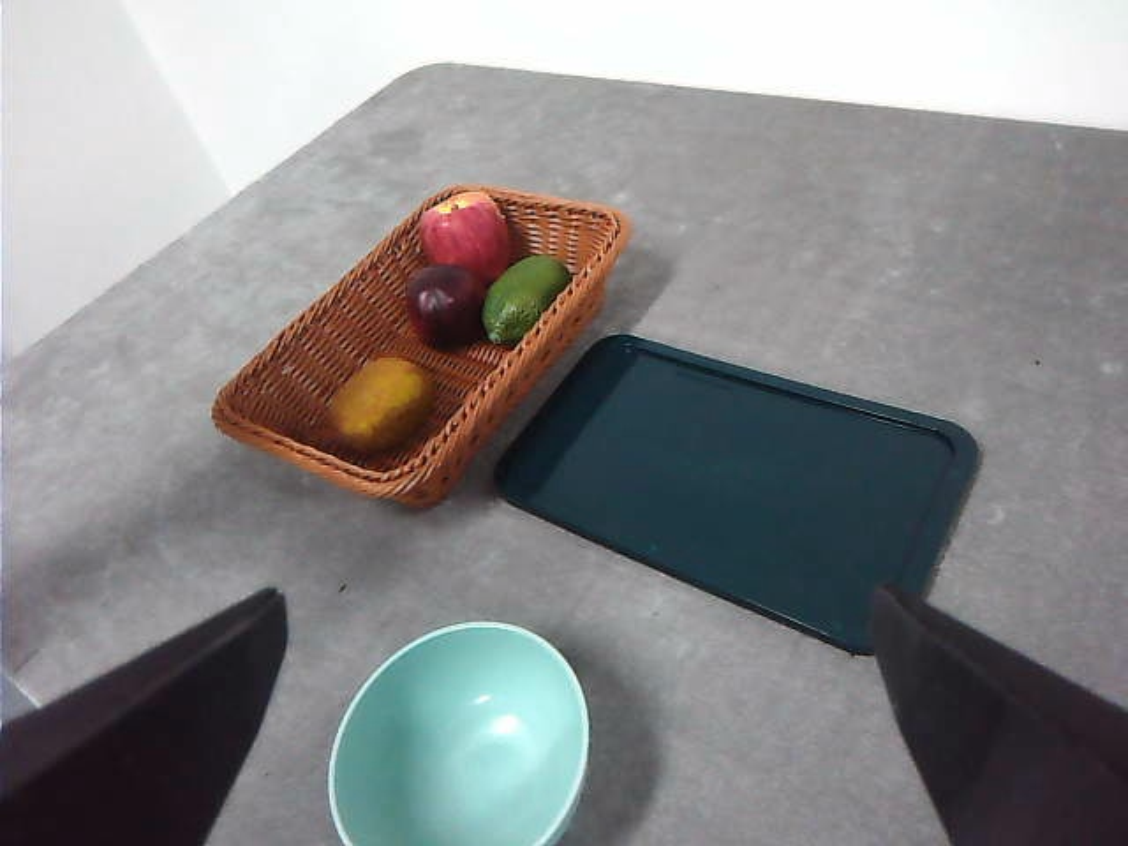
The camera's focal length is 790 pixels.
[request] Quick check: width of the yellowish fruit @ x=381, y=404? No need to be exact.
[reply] 7cm.
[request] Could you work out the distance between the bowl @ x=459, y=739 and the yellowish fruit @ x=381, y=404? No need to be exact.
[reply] 22cm.
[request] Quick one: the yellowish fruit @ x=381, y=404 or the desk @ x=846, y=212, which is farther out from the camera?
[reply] The desk.
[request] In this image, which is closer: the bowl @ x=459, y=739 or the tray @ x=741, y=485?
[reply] The bowl.
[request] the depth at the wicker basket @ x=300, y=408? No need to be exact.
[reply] 59cm.
